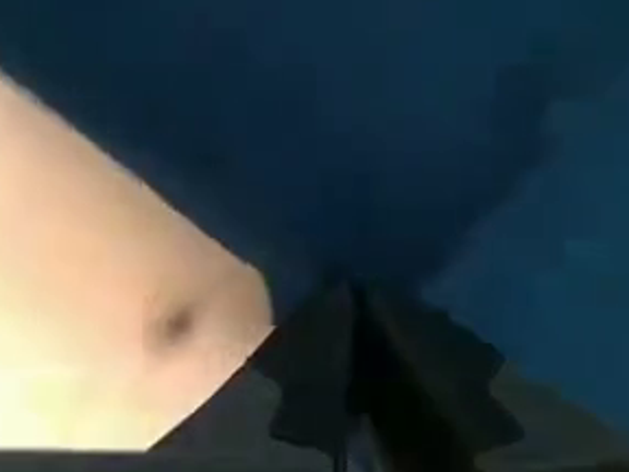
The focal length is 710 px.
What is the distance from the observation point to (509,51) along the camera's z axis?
0.144 m

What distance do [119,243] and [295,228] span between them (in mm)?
34

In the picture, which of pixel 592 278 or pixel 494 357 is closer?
pixel 494 357

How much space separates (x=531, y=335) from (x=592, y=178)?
37 millimetres

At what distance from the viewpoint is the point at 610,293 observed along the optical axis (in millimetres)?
165

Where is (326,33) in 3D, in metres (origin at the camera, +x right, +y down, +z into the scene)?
(0.002, -0.038, 0.131)

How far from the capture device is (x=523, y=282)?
0.157 meters

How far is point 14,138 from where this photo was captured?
4.70 inches

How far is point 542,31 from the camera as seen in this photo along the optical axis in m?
0.145

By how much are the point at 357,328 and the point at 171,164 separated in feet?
0.177

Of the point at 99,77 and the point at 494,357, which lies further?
the point at 99,77

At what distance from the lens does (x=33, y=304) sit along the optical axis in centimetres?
12.7

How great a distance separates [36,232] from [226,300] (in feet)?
0.125

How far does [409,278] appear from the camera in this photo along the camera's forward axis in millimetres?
148

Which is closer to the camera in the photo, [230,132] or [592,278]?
[230,132]

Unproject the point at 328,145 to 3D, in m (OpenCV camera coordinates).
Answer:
(0.003, -0.018, 0.137)

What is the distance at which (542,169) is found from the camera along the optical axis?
5.99 inches

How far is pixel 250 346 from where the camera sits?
144 mm

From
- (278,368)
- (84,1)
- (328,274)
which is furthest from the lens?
(328,274)

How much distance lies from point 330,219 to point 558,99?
0.055 meters

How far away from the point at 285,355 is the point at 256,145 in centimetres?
6.3

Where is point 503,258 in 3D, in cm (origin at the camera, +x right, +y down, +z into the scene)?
(4.0, 0.5, 15.4)

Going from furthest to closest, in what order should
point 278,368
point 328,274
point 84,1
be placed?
1. point 328,274
2. point 84,1
3. point 278,368
